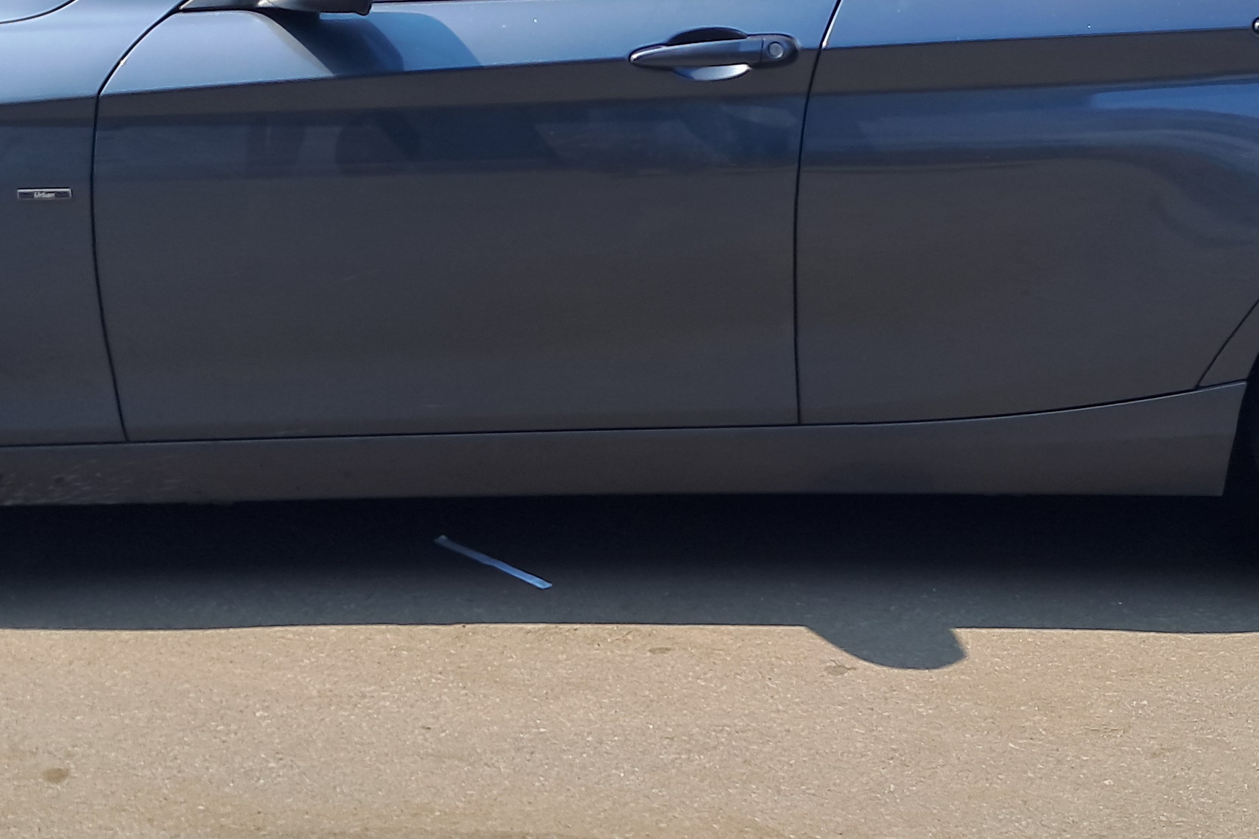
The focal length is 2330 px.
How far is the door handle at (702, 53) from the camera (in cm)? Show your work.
Endpoints: (630, 58), (795, 49)
Real size ~ 23.9 cm
Apparent size = sqrt((795 - 630)**2 + (58 - 49)**2) = 165 px
Distance = focal length * real size / apparent size = 2330 * 23.9 / 165 = 337.5 cm
